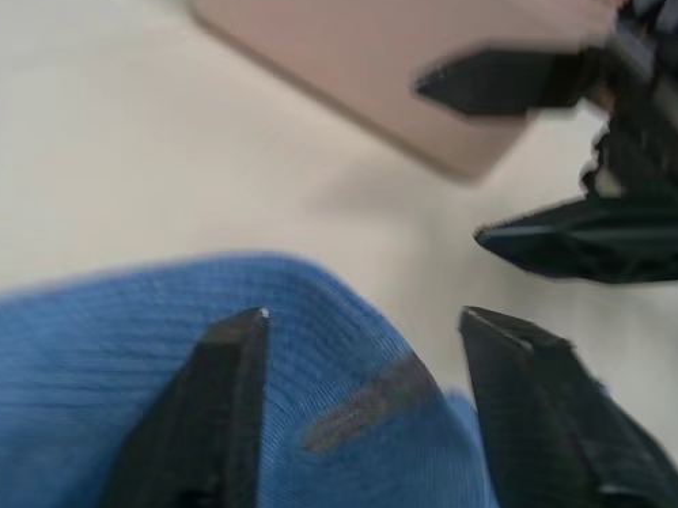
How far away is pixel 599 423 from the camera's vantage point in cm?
6.4

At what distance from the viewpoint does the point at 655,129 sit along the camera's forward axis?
0.17 meters

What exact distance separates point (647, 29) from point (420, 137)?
0.476ft

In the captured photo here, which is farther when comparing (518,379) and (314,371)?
(314,371)

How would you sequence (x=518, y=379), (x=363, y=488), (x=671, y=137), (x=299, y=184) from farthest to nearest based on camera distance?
1. (x=299, y=184)
2. (x=671, y=137)
3. (x=363, y=488)
4. (x=518, y=379)

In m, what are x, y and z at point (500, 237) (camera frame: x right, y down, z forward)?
(0.042, -0.004, 0.145)

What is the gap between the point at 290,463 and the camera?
10.6 centimetres

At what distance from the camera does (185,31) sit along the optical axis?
1.049 ft

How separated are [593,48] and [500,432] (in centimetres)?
16.6

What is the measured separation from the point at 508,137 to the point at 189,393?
0.27m

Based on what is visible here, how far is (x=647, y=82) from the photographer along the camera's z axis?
175 millimetres

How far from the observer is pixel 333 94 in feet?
1.03

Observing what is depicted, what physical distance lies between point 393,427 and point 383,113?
231mm

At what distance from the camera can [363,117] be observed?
316mm

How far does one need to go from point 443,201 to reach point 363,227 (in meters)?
0.07

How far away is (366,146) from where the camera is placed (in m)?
0.30

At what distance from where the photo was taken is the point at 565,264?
0.498 ft

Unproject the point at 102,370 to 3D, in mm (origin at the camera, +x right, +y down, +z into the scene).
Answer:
(-44, 21, 97)

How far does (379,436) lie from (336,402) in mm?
11

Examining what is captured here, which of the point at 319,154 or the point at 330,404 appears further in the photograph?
the point at 319,154

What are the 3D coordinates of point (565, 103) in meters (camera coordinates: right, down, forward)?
(0.085, -0.057, 0.210)

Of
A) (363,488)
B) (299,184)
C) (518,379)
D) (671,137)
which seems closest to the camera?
(518,379)
